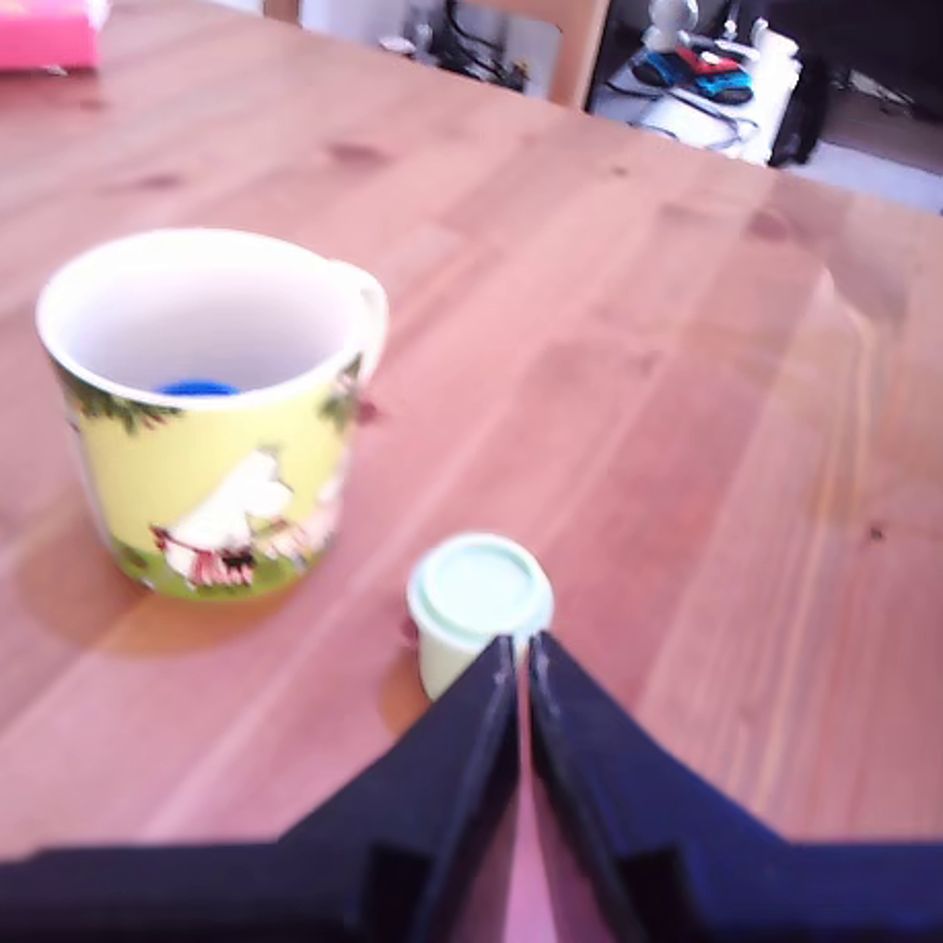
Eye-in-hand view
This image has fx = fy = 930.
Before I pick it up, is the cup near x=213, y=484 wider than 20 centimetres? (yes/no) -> no
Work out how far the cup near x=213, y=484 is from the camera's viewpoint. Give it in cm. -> roughly 23 centimetres
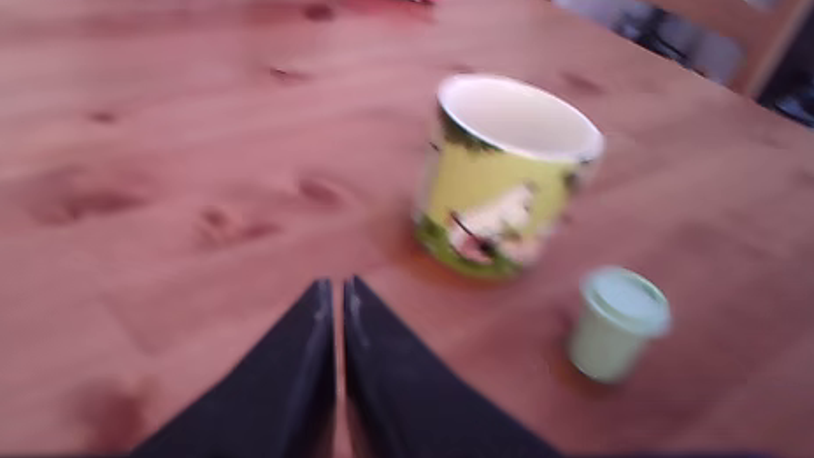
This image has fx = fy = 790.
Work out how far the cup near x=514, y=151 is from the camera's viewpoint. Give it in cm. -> roughly 37 centimetres
